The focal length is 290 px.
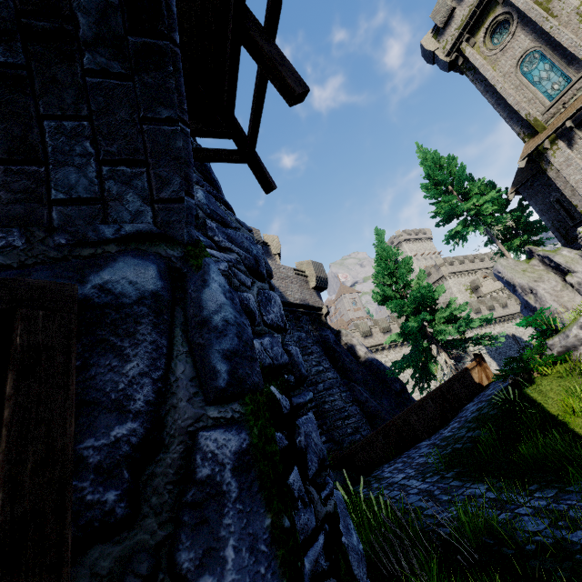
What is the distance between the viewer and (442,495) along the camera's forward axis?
6.08 metres

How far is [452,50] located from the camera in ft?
75.2

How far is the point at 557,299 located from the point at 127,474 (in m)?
21.7

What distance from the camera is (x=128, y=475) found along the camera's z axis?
0.77 meters

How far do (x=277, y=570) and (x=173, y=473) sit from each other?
38 cm

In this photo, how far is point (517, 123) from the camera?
19.9m

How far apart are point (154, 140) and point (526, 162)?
26093 millimetres

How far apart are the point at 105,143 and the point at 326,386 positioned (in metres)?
14.2

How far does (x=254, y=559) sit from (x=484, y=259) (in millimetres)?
74096

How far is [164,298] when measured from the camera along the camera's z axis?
3.36 ft

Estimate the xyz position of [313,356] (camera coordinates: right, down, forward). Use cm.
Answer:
(116, 343, 1515)

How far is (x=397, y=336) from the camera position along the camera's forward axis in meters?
17.0

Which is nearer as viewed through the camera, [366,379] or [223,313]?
[223,313]

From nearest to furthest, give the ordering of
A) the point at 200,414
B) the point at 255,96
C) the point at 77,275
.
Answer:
the point at 200,414 < the point at 77,275 < the point at 255,96

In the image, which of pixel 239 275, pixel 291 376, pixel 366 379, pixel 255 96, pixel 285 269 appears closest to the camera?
pixel 239 275

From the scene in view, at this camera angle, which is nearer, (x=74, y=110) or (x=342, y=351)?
(x=74, y=110)

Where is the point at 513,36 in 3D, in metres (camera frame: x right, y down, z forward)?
(14.79, -16.91, 19.36)

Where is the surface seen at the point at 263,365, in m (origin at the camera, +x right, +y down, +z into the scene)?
(-0.21, 0.56, 2.18)

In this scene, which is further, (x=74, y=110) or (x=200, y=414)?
(x=74, y=110)

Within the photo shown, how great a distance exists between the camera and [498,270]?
2006cm

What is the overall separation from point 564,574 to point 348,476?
25.4 feet

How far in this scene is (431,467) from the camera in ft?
26.0

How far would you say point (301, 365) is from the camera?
282 centimetres
